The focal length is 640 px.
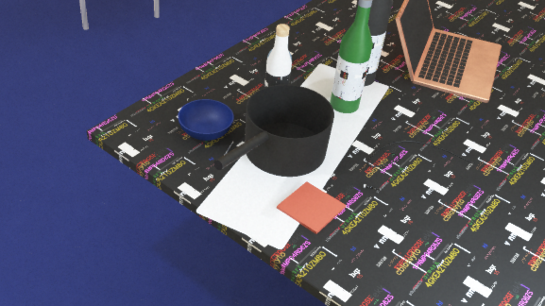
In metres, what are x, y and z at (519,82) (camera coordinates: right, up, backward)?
(0.681, 0.194, -1.817)

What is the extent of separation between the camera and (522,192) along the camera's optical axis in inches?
58.23

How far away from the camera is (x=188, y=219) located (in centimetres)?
232.3

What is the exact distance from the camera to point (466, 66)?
1.835 meters

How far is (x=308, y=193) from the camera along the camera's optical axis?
55.40 inches

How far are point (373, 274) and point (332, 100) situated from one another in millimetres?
539

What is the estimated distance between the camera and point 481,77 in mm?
1798

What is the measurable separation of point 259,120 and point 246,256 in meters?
0.799

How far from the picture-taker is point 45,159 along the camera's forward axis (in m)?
2.499

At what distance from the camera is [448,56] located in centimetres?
186.8

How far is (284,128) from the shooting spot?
1.573 metres

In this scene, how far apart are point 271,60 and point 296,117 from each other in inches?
6.00

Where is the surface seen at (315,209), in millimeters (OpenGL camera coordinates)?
(93, -121, -1372)

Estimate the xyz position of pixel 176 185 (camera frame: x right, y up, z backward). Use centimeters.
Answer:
(-21.3, -7.2, -139.9)

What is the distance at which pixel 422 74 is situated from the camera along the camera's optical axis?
1.788m
